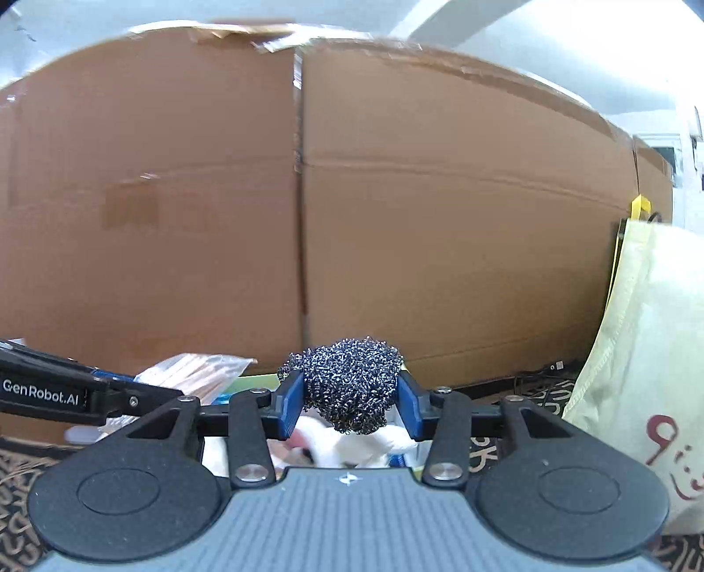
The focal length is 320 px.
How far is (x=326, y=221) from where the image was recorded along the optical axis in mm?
324

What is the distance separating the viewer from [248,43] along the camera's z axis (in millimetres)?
251

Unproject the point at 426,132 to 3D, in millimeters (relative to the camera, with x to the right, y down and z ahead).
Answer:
(88, -186, 325)

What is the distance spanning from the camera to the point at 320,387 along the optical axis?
0.413ft

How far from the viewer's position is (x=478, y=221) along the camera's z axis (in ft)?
1.209

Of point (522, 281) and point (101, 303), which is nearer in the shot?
point (101, 303)

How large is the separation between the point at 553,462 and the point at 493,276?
1.242 feet

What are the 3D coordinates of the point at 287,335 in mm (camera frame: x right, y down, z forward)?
(-65, 39, 349)

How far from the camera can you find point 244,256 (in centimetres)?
31.5

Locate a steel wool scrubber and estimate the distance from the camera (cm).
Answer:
(352, 379), 12.7 cm

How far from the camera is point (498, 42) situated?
4.064ft

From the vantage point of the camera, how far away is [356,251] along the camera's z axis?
340mm

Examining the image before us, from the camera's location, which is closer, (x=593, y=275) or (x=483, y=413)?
(x=483, y=413)

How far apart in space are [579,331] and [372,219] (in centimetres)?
43.9

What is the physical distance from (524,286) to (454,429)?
1.344 ft

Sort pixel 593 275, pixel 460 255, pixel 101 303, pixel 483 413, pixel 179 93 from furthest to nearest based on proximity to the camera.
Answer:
pixel 593 275 → pixel 460 255 → pixel 101 303 → pixel 179 93 → pixel 483 413

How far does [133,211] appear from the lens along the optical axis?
269mm

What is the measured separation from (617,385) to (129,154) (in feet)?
1.625
